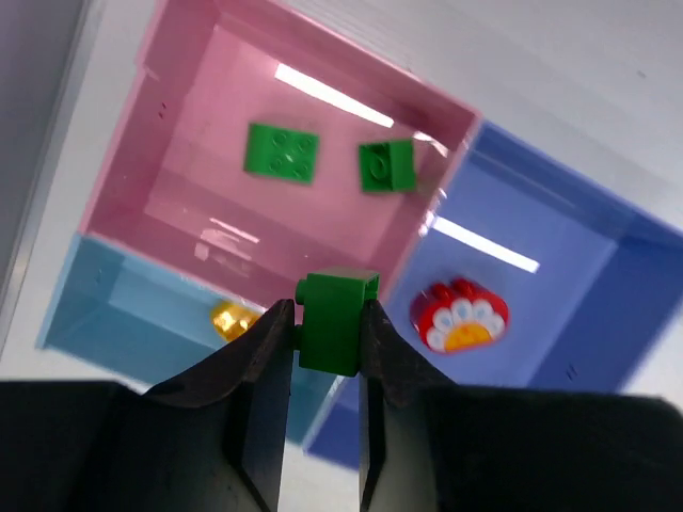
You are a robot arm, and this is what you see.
Prompt: Suppose the gripper picks items starting from the bottom of the frame and working up. Which of the rounded red lego located at column 459, row 315 or the green lego located at column 281, row 154 does it pick first?
Response: the rounded red lego

Prompt: Suppose the rounded red lego located at column 459, row 315 gets bumped rightward in the photo. Does that move it toward the centre?
Response: no

Prompt: After trading the spots of the green lego located at column 281, row 154 and the rounded red lego located at column 459, row 315, which way would the green lego located at column 281, row 154 have moved in the picture, right or left?
Response: right

